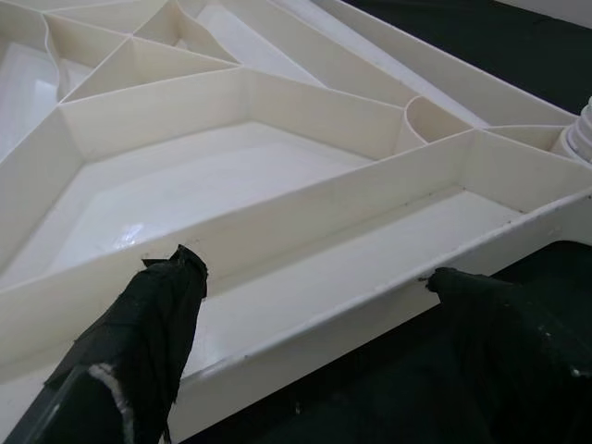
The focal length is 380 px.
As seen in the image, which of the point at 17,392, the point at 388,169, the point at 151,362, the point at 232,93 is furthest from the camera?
the point at 232,93

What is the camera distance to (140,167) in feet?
0.687

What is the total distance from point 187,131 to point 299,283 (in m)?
0.132

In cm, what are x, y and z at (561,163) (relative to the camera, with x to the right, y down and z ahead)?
(11.1, -2.5, 15.9)

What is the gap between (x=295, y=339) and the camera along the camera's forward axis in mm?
94

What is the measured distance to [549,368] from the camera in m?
0.062

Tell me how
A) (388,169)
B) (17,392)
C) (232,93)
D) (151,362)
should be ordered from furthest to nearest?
(232,93)
(388,169)
(17,392)
(151,362)

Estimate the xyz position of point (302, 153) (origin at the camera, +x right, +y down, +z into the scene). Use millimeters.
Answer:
(2, -40, 219)

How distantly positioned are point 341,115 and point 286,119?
0.121 ft

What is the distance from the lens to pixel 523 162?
0.168 metres

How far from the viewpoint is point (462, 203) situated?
185 millimetres

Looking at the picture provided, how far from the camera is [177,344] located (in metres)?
0.078

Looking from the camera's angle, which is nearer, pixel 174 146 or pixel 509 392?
pixel 509 392

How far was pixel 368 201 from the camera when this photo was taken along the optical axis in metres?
0.170

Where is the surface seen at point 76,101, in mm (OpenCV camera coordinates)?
(-117, -63, 197)

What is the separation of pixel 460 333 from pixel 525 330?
23 millimetres

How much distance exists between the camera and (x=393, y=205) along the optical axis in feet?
0.593

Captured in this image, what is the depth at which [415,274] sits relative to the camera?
0.340ft

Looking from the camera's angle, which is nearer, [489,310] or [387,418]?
[489,310]

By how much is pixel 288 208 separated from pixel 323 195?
1.6 cm

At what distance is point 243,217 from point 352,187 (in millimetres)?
49

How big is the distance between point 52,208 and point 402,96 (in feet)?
0.648

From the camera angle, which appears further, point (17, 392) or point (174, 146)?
point (174, 146)
